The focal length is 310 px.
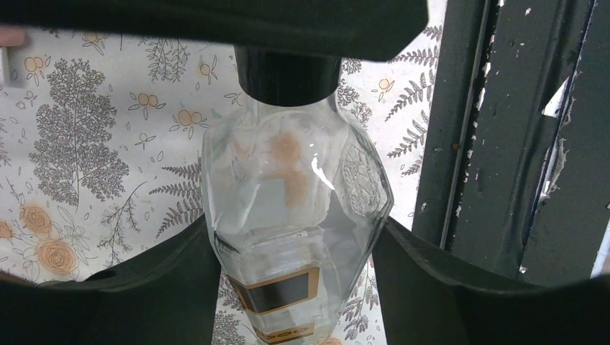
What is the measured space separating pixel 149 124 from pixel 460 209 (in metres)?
0.271

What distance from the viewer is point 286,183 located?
0.092 meters

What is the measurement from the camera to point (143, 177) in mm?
272

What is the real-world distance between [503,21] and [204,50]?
222 mm

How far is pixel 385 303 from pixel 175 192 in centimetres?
21.8

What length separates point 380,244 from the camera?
122mm

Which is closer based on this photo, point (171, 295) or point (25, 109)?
point (171, 295)

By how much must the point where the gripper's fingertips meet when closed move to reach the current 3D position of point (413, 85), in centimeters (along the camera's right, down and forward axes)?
(8.4, -8.8, 8.7)

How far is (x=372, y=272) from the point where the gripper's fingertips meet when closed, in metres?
0.164

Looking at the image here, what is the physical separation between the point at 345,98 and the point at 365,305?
19.3 centimetres

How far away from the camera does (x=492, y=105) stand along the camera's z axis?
23.6cm

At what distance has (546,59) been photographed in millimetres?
224

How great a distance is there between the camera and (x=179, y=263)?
8.3 centimetres

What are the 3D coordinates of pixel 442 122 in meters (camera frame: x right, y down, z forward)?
(0.107, -0.042, 0.244)

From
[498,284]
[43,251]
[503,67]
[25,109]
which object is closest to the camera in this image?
[498,284]

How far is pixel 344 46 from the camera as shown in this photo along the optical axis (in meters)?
0.052

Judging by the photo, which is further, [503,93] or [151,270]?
[503,93]

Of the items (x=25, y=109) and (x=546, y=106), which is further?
(x=25, y=109)

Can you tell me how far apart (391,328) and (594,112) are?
243mm

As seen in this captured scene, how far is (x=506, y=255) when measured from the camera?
0.267 m

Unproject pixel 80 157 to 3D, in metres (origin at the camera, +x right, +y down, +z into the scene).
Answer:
(-0.199, -0.017, 0.270)

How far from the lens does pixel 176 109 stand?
0.831 feet

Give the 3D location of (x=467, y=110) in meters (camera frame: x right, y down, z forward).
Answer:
(0.126, -0.051, 0.241)

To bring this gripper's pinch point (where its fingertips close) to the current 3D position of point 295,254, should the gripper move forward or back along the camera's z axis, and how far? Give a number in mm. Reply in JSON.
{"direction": "back", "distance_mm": 47}

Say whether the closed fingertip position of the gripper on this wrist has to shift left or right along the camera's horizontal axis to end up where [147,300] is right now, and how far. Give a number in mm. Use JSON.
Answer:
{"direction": "left", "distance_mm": 32}

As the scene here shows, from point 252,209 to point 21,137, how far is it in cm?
29.7

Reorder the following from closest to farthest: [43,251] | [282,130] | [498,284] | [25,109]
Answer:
[498,284]
[282,130]
[25,109]
[43,251]
